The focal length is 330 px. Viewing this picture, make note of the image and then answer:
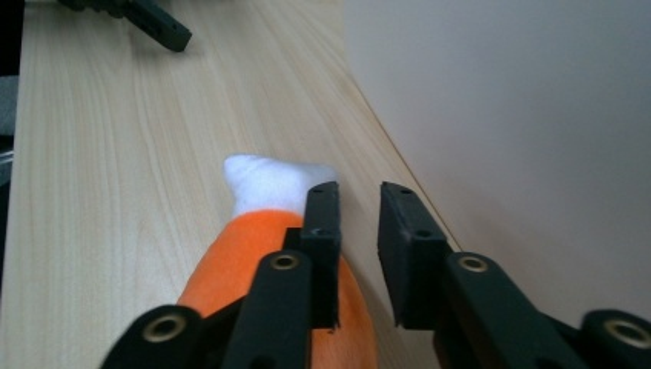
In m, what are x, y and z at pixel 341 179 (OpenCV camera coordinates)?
(0.009, -0.003, 0.191)

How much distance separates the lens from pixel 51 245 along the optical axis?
176mm

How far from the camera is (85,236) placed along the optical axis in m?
0.178

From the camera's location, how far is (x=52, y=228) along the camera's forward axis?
0.181 meters

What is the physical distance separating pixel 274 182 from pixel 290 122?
0.274 ft

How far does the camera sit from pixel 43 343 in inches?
5.94

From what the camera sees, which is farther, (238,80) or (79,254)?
(238,80)

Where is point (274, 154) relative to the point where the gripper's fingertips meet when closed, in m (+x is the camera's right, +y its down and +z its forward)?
(-0.040, -0.024, 0.090)

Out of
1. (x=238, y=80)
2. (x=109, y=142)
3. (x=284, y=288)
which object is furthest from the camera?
(x=238, y=80)

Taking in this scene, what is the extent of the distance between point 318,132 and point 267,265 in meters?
0.149

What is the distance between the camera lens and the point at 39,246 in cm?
17.6

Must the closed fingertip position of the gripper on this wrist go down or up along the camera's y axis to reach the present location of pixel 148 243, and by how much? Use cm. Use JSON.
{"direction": "down", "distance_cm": 2.5}

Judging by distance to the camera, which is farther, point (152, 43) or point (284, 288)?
point (152, 43)

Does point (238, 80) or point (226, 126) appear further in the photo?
point (238, 80)

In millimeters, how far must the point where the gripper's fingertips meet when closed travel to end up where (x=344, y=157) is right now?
89

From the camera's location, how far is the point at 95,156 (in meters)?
0.207

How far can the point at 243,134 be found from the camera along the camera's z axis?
0.212m

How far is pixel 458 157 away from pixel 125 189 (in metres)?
0.181

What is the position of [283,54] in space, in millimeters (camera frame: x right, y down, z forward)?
(-31, -98, 252)

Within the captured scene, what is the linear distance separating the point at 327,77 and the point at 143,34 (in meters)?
0.163

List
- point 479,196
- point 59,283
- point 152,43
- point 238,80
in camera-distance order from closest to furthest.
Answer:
1. point 479,196
2. point 59,283
3. point 238,80
4. point 152,43

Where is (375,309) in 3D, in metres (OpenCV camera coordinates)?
(0.023, 0.057, 0.153)

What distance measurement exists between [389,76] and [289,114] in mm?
71

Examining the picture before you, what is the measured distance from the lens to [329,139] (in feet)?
0.677

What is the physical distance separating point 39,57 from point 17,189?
5.06 inches

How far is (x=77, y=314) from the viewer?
15.7 centimetres

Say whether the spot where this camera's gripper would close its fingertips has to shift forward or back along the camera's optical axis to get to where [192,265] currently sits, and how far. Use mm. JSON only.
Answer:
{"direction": "forward", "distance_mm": 55}
